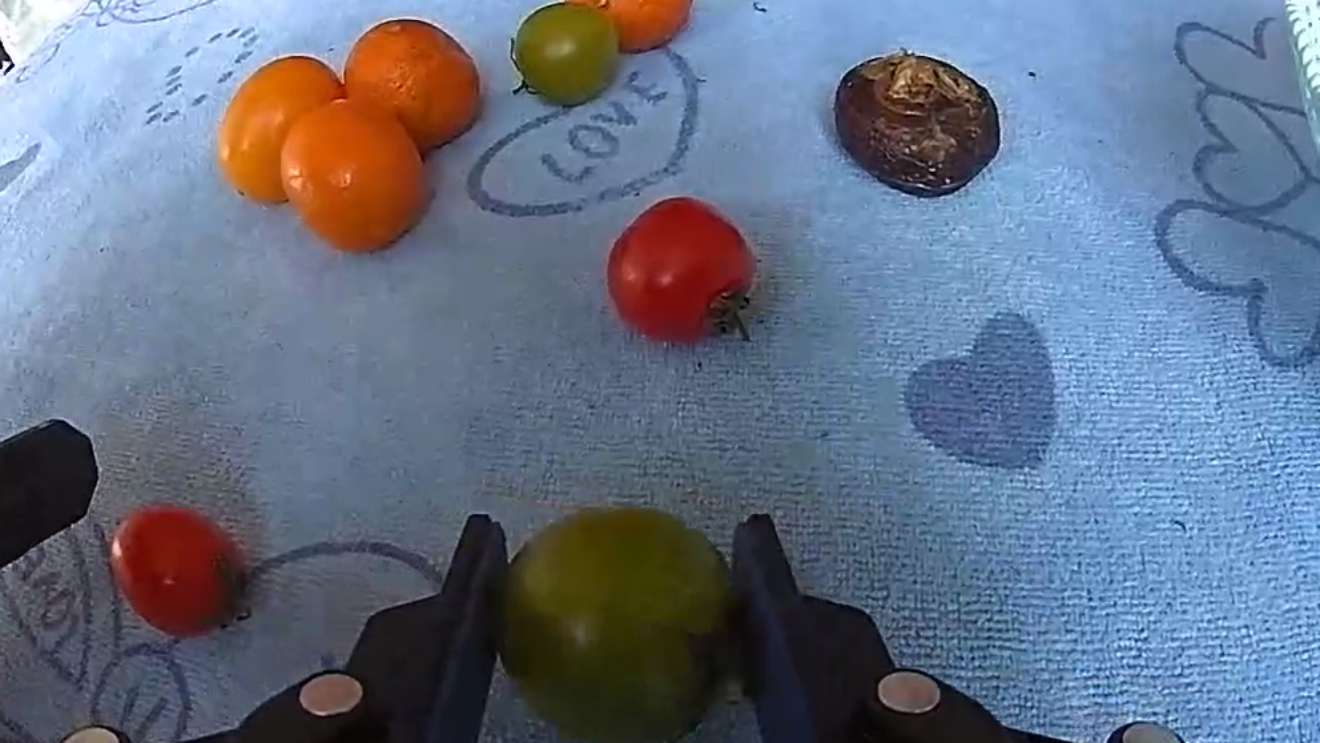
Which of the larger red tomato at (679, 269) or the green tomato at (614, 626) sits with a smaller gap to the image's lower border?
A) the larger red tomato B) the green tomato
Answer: B
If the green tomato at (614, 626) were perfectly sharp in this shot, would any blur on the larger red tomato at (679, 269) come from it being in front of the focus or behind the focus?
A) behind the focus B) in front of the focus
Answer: A
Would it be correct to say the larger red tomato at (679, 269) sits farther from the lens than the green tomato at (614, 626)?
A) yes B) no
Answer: A
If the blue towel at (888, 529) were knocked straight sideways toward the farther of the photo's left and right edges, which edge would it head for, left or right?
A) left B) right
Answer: A
